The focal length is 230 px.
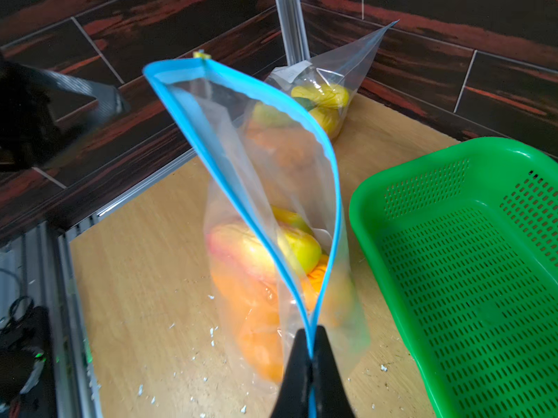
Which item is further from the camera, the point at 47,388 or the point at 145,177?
the point at 145,177

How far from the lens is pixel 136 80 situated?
52.5 cm

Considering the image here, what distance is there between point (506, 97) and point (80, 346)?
2.504 ft

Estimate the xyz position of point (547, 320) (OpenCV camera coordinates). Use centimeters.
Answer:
(32.4, 12.6, 24.8)

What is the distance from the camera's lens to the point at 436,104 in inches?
16.92

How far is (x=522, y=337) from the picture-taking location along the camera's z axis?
247 millimetres

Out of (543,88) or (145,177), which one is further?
(145,177)

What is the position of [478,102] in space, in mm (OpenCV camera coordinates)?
(343, -171, 365)

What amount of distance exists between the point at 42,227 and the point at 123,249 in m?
0.235

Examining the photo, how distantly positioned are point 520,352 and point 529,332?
0.028 m

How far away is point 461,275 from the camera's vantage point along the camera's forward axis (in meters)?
0.298

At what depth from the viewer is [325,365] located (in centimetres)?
6.9

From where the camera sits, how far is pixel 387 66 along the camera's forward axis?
0.471 meters

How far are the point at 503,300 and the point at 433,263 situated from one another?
0.282ft

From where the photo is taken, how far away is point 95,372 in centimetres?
37.8

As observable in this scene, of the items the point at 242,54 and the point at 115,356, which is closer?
the point at 115,356

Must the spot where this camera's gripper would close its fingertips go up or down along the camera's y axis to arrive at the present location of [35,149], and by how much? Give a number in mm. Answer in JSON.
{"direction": "up", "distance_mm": 89}

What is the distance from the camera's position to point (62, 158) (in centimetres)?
19.9

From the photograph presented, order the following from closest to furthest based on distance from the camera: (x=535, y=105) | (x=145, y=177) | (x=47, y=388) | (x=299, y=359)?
(x=299, y=359)
(x=535, y=105)
(x=47, y=388)
(x=145, y=177)

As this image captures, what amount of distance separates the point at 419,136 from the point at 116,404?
0.646m

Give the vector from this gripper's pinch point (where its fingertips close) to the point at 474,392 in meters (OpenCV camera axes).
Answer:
(0.205, 0.139, 0.142)

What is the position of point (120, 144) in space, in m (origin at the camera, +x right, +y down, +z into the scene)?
(-0.356, -0.137, 0.575)

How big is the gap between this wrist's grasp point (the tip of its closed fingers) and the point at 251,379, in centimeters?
27.0

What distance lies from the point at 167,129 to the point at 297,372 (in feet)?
2.132

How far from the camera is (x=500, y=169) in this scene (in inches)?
11.74

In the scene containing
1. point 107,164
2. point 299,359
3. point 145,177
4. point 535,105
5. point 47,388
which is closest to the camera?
point 299,359

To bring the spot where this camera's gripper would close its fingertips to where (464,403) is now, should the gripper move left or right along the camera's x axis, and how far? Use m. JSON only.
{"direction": "right", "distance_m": 0.190}
